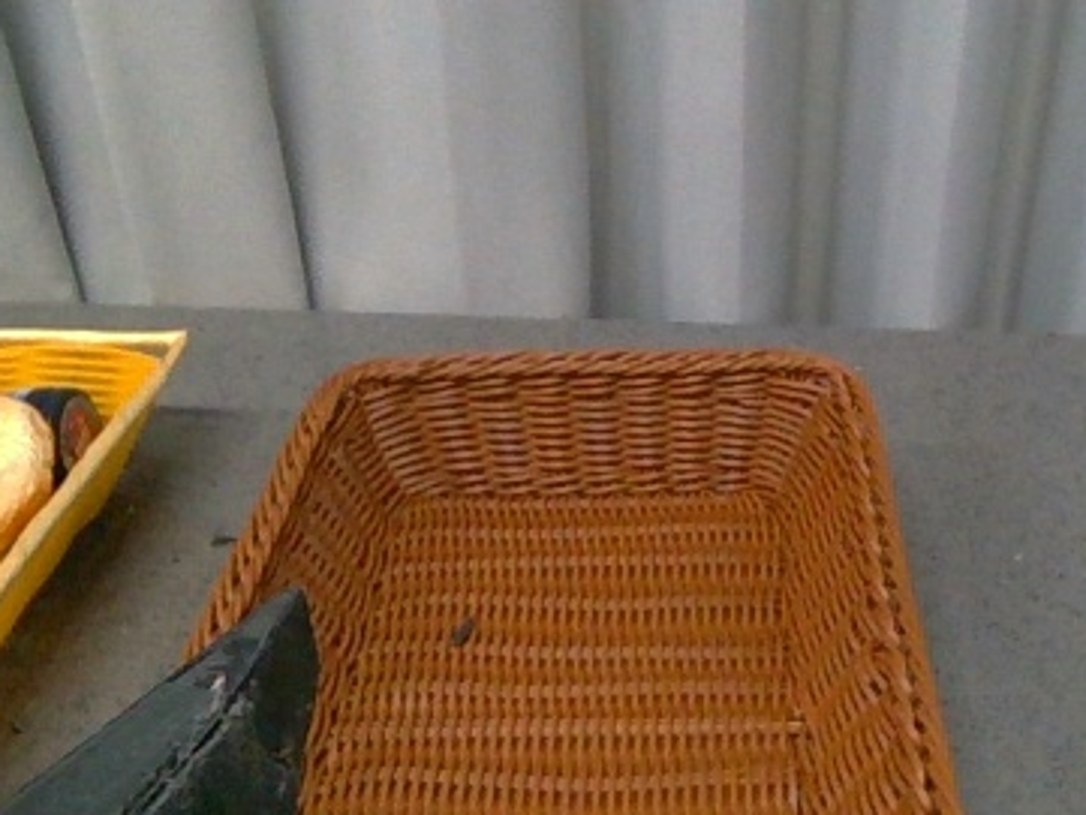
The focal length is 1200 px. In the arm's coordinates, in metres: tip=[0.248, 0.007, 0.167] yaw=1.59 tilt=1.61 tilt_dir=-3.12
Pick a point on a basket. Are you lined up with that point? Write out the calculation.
Basket: pixel (630, 804)
Spot straight below the gripper: below the image
Offset right in the image ≈ -0.036 m
Offset up in the image ≈ 0.207 m
Image right, in the arm's axes = (cos(yaw), sin(yaw)) = (cos(1.59), sin(1.59)) = (-0.019, 1.000)
Image up, in the arm's axes = (-sin(yaw), cos(yaw)) = (-1.000, -0.019)
Move = offset right × image right + offset up × image up = -0.036 × (-0.019, 1.000) + 0.207 × (-1.000, -0.019) = (-0.206, -0.040) m
Goal = tip + move = (0.248, 0.007) + (-0.206, -0.040) = (0.042, -0.033) m
Length of the move = √((-0.206)² + (-0.040)²) = 0.210 m
Lined up (within 0.02 m)? 0.210 ≥ 0.02, so no
